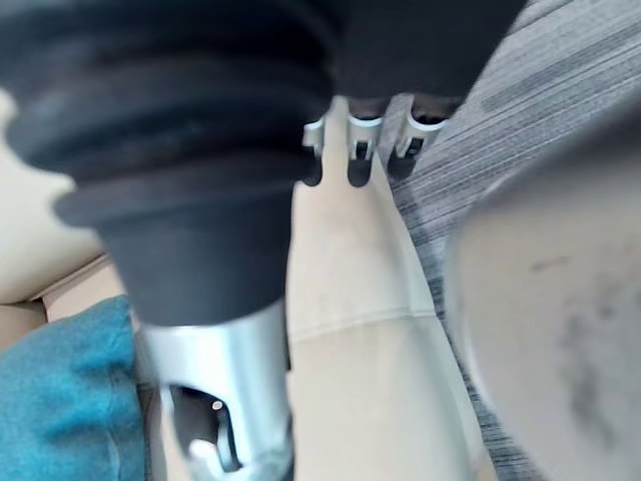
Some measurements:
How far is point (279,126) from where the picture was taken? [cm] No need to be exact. 5 cm
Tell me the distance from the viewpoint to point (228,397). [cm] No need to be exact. 6 cm
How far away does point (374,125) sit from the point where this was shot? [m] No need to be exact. 0.11 m
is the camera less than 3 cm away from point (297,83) no
